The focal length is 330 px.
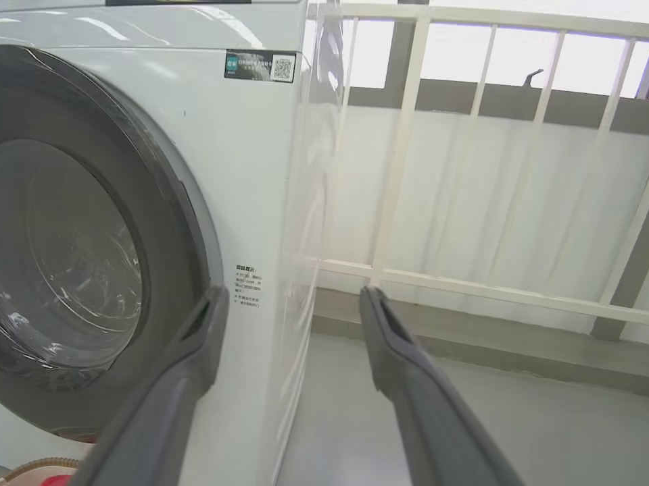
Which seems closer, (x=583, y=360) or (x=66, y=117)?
(x=66, y=117)

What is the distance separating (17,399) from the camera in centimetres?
40.6

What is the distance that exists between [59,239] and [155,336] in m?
0.233

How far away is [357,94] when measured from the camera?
1107 mm

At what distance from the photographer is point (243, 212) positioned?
1.078 feet

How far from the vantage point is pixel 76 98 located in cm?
28.3

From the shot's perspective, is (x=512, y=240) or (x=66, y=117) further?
(x=512, y=240)

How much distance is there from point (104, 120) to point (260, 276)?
0.697 feet

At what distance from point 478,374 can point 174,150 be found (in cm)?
120.5

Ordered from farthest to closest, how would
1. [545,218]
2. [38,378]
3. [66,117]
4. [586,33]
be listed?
[545,218]
[586,33]
[38,378]
[66,117]

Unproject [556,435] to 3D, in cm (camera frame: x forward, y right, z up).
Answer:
(92.9, 60.4, -50.3)

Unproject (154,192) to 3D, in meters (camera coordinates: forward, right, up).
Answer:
(0.292, -0.159, 0.048)

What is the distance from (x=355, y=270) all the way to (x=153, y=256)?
93.5cm

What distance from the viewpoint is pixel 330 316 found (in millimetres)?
1164

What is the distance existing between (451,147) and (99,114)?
108.1 centimetres

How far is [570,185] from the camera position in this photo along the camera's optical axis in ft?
3.706

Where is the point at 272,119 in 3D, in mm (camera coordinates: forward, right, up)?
(304, -50, 115)

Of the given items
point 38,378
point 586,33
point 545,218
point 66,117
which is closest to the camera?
point 66,117

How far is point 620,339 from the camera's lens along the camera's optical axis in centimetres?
132.5

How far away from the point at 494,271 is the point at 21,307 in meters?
1.299

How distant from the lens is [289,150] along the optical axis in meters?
0.310

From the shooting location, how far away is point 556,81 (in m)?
1.036

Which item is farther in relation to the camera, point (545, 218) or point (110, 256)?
point (545, 218)
